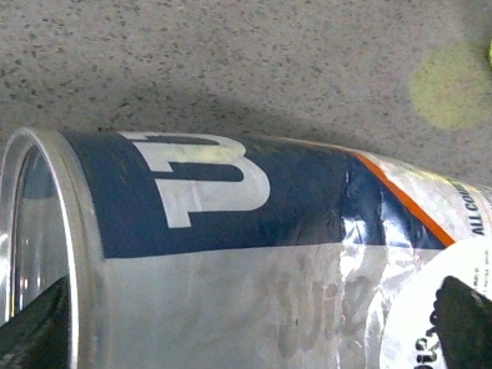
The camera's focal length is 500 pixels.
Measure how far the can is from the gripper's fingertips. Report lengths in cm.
0.4 cm.

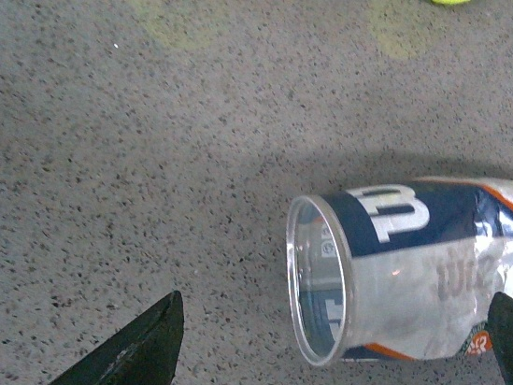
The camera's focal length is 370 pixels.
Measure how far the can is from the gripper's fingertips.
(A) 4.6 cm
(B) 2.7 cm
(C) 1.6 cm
A

